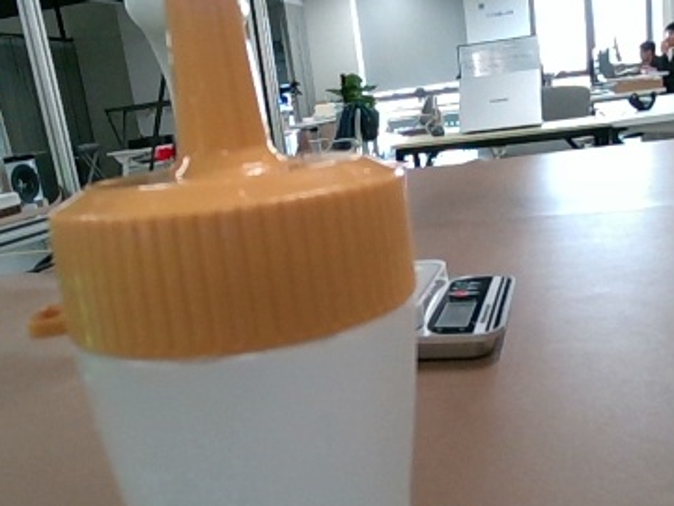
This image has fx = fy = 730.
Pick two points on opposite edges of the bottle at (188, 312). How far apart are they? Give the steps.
True span ≈ 4.9 cm
Opposite edges: (63, 320), (408, 300)
Span in the image = √((408 - 63)² + (320 - 300)²) = 346 px
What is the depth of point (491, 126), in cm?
290.8
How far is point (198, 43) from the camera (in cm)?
10.3
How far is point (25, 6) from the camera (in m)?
1.843
